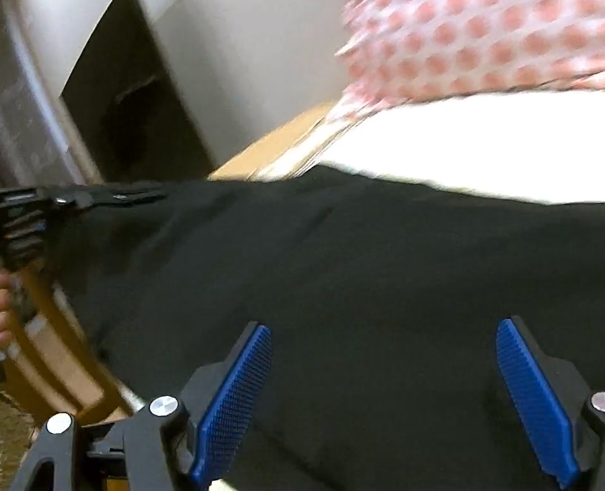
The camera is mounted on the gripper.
What's the depth of the black pants at (450, 319) in this frame, in centimeters? Return JSON.
Answer: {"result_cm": 17.3}
the depth at pixel (328, 398), in centimeters? Return JSON.
Answer: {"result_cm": 17.0}
What's the distance from my viewpoint to pixel (64, 236), in centimeters? Return JSON.
Answer: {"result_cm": 32.7}
Compute the depth of pixel (182, 340) in camera coordinates. In centimeters, please. Return JSON.
Answer: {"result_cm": 24.6}
From the camera, how far is pixel (386, 261), in centimeters? Return JSON.
Answer: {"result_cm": 22.0}
What's the distance to pixel (494, 37) from the camera position, in centimeters? Return JSON.
Answer: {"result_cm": 36.5}
Is the separation between pixel (561, 169) and the camera under 10 centimetres? Return JSON.
Answer: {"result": false}
Checking: how far is pixel (361, 331) from my camera right now, in centimeters? Return JSON.
Answer: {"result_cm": 19.1}
